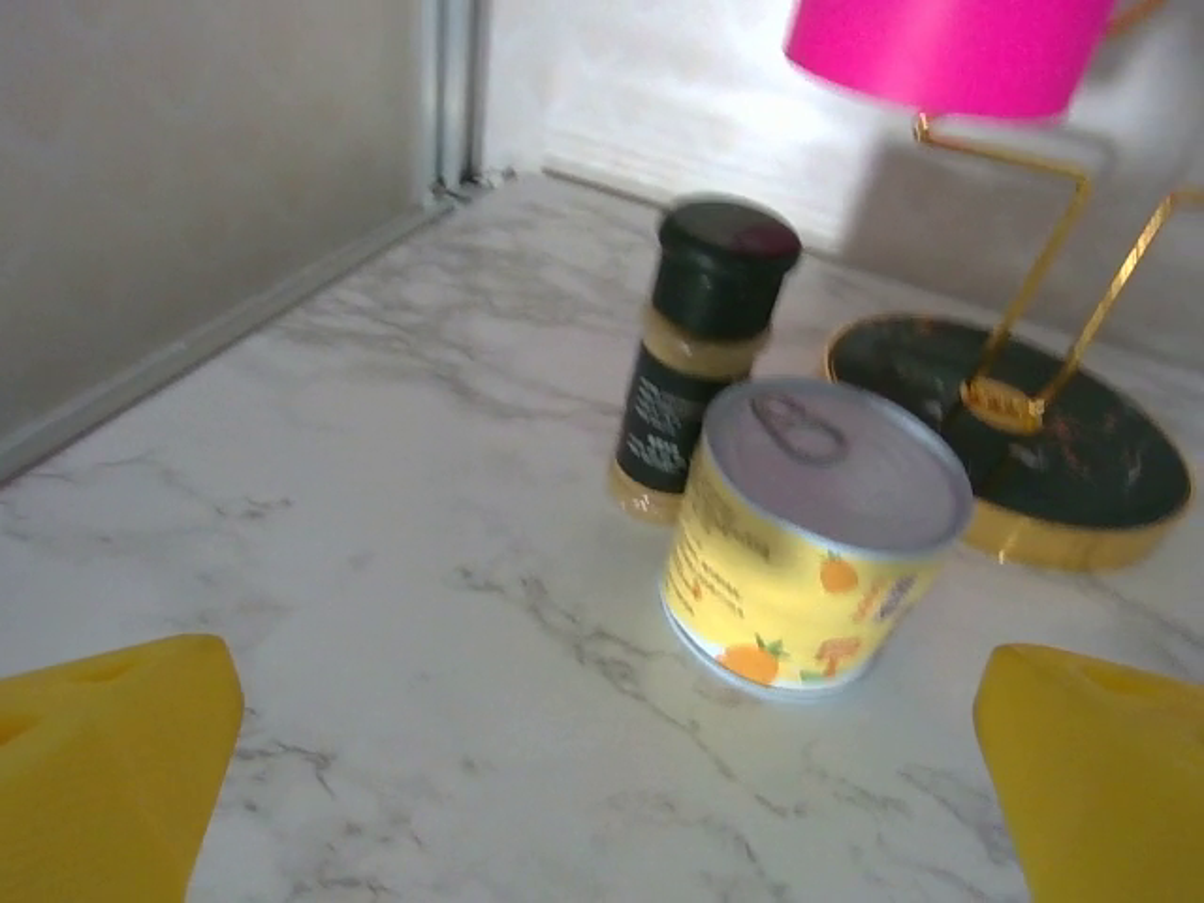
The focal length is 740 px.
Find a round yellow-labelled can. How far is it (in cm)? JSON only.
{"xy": [824, 503], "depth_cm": 18.9}
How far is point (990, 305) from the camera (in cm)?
45.4
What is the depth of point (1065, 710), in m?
0.081
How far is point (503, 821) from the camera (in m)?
0.175
